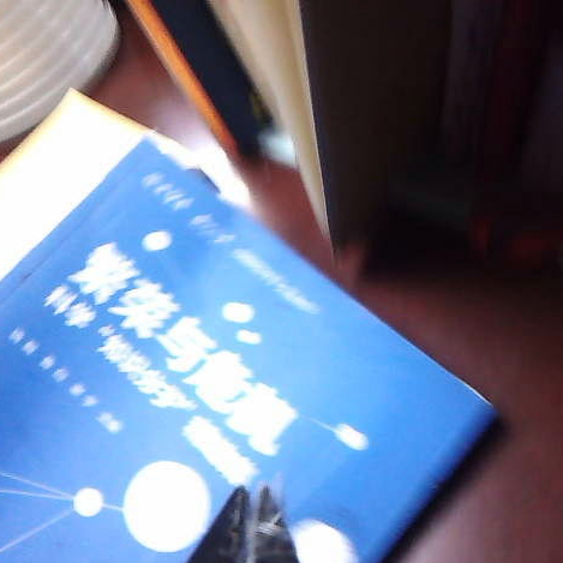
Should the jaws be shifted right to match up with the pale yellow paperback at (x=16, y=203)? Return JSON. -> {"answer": false}
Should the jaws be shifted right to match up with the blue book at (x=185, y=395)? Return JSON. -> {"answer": false}
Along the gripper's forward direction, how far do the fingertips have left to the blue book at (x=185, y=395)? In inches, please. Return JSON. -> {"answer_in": 4.0}
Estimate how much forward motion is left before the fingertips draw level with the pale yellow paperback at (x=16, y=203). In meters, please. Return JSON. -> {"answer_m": 0.253}
